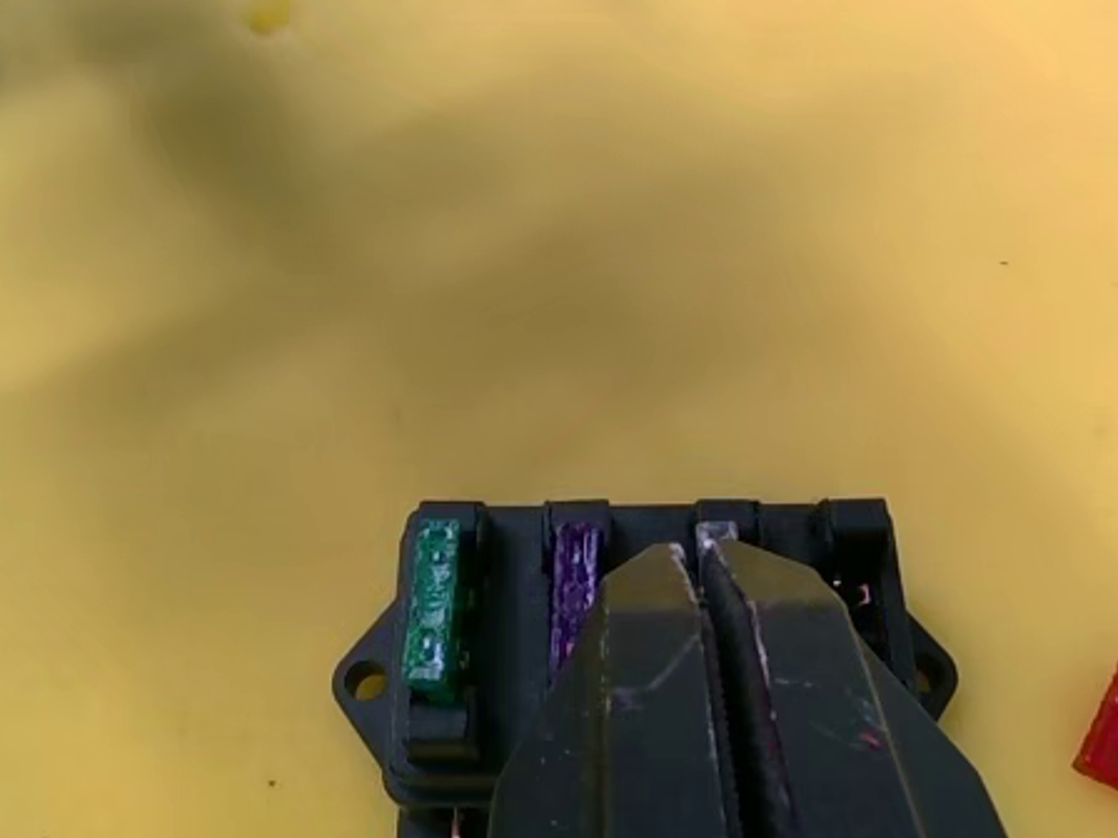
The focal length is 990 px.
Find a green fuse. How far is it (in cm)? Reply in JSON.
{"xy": [435, 652], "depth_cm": 12.0}
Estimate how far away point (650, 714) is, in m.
0.066
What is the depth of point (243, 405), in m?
0.161
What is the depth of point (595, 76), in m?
0.198
